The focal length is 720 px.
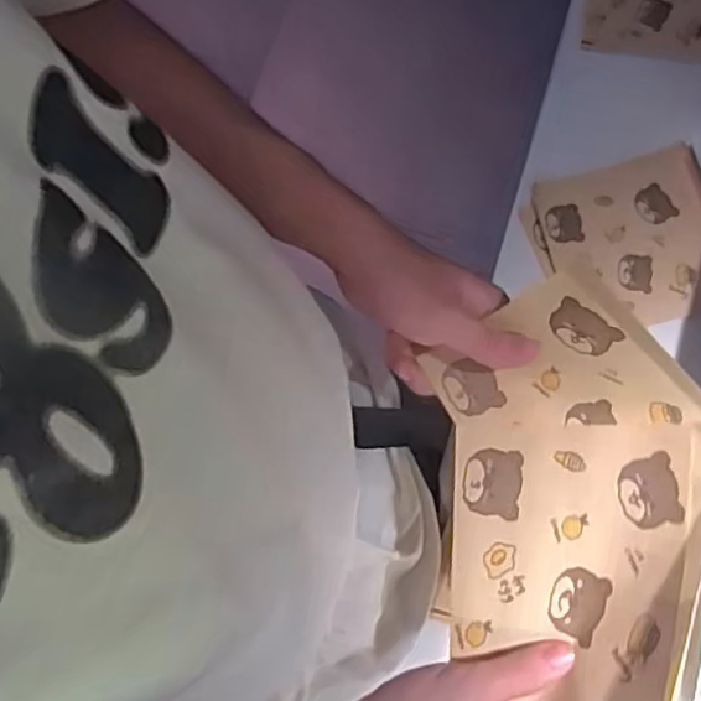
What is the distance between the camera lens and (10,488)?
223 millimetres

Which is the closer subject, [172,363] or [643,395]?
[172,363]

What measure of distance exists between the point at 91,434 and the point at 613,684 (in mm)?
241

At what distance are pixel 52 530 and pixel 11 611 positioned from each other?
0.024 meters

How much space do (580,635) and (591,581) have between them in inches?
1.06

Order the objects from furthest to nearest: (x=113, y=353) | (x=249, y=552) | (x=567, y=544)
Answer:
(x=567, y=544)
(x=249, y=552)
(x=113, y=353)

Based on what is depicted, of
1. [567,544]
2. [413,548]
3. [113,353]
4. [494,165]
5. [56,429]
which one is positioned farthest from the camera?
[494,165]

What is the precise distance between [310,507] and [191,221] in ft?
0.455

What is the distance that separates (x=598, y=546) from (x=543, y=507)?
0.035m

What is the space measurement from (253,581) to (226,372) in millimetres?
90

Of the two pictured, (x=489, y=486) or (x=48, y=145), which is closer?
(x=48, y=145)

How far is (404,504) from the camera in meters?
0.458

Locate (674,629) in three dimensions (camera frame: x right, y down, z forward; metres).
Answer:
(0.144, 0.125, 0.291)

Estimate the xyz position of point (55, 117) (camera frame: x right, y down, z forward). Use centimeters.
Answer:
(-8.7, -7.1, 25.0)

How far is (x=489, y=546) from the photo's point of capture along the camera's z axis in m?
0.363

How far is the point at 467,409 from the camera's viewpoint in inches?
16.21

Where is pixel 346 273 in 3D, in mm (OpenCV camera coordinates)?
(2, -41, 404)

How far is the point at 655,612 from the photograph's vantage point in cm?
30.2

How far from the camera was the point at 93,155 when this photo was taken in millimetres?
265

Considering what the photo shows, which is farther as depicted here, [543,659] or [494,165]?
[494,165]

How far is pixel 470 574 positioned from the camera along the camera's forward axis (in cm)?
36.3

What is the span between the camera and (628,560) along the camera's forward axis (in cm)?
32.7

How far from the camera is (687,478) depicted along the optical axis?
31.8 cm
